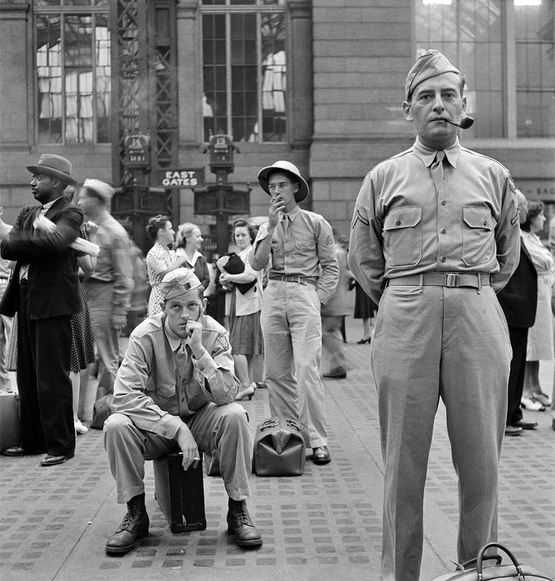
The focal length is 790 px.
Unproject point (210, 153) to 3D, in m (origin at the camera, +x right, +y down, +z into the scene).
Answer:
(-1.35, -2.77, 16.02)

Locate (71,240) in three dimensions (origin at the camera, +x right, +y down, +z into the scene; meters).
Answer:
(-1.55, -0.38, 5.96)

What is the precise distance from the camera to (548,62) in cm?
2133

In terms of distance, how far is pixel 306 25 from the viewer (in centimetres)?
2044

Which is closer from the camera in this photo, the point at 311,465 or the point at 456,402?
the point at 456,402

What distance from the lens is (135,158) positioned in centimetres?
1756

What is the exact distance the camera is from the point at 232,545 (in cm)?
418

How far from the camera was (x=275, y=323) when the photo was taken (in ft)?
19.9

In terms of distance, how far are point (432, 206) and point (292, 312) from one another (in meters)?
2.88

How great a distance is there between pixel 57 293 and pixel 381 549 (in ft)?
10.5

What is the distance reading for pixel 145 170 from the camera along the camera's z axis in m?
17.2

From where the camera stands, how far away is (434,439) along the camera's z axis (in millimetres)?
6809

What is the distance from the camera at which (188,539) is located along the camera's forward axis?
14.1ft

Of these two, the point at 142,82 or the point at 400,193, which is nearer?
the point at 400,193

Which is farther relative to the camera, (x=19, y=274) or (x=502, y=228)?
(x=19, y=274)

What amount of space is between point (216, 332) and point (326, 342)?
5914 mm

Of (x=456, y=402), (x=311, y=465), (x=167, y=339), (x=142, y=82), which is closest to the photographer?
(x=456, y=402)

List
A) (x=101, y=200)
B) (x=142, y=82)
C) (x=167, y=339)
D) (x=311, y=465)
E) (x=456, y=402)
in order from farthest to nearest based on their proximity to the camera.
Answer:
(x=142, y=82)
(x=101, y=200)
(x=311, y=465)
(x=167, y=339)
(x=456, y=402)

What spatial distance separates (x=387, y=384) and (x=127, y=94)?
16.6 meters

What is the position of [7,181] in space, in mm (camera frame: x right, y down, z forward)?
(-5983, -2411, 17562)

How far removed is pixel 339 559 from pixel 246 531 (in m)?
0.52

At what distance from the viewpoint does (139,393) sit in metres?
4.26

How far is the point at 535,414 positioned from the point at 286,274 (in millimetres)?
3201
